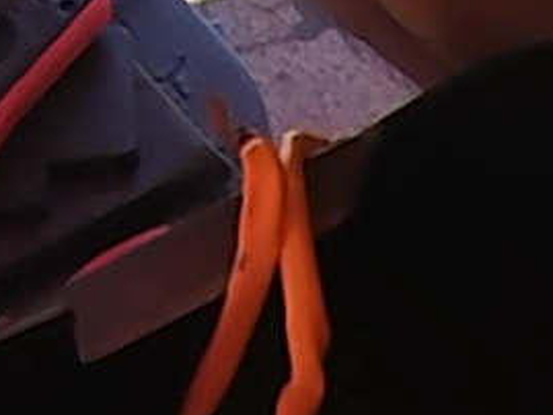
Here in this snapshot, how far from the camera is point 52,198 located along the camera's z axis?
616mm

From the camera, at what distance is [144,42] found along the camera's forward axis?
719 mm

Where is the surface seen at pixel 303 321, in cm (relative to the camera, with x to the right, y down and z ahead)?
(0.6, 2.8, 30.6)

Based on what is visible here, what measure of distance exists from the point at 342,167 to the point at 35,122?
32.1 centimetres

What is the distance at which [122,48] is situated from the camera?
2.236 feet

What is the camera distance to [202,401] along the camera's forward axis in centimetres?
32.7

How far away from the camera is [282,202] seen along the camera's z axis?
0.317m

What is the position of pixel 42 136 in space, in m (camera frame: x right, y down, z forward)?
(-0.121, -0.037, 0.626)

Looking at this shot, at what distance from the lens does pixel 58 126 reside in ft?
2.076

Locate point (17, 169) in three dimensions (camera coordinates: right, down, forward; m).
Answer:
(-0.132, -0.019, 0.617)

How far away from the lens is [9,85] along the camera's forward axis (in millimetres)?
614

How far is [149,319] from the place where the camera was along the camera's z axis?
308 mm

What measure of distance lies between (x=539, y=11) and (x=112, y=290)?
183mm

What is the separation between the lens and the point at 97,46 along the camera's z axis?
664 millimetres
